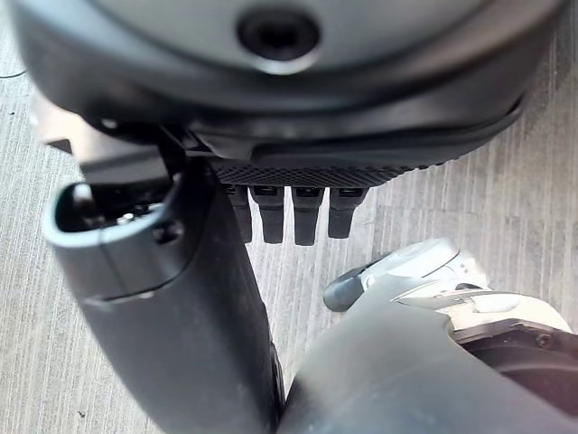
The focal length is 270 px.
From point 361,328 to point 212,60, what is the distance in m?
0.097

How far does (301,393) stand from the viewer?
72mm

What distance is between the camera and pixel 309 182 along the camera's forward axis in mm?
91

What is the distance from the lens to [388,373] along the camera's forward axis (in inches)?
2.68

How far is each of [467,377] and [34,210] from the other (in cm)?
106.1

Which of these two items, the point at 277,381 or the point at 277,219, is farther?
the point at 277,219

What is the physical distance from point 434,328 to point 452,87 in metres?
0.078

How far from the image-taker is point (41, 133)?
5.4 centimetres

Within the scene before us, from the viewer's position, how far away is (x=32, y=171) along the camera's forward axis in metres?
0.796

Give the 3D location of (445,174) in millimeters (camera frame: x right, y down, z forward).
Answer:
(351, -115, 610)

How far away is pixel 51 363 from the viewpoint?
74.4 centimetres

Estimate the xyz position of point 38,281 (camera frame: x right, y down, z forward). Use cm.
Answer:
(-70.5, 15.5, 76.7)

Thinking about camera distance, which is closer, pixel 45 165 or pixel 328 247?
pixel 328 247

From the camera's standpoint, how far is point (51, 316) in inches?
29.55

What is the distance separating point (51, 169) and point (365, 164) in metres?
1.009

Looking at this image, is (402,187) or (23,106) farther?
(23,106)

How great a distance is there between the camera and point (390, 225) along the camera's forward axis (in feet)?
2.035

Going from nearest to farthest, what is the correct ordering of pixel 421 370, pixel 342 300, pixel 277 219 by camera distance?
pixel 421 370 < pixel 277 219 < pixel 342 300

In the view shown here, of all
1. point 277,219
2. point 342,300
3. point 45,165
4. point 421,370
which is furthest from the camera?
point 45,165

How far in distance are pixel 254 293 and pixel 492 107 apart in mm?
70

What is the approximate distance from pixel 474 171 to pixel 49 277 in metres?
1.120

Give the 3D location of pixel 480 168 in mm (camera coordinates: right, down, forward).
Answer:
(423, -127, 601)

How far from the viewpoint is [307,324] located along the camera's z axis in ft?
2.079
